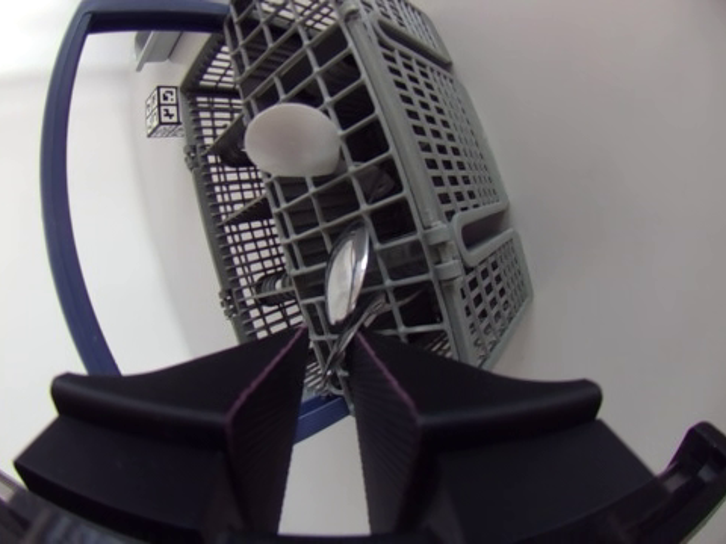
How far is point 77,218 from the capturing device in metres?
0.511

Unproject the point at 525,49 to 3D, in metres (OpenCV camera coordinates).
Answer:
(0.104, -0.133, 0.161)

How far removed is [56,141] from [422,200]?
135mm

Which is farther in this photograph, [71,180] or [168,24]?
[71,180]

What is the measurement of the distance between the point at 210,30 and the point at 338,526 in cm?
61.3

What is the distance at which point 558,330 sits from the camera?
0.639ft

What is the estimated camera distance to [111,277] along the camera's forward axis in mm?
541

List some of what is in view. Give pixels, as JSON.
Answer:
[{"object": "spoon", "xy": [347, 275]}, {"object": "basket", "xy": [466, 197]}]

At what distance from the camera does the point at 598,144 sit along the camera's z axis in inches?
6.04

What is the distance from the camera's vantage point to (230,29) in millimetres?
143

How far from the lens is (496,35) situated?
16.8cm

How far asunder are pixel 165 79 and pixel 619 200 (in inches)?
25.53

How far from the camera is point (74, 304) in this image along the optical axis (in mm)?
83

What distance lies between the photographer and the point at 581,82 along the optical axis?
148 mm

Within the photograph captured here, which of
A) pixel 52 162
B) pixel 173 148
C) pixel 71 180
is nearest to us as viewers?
pixel 52 162

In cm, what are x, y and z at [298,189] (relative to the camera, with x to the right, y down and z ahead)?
(-2.8, -3.6, 14.7)

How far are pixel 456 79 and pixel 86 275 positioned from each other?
2.240 ft
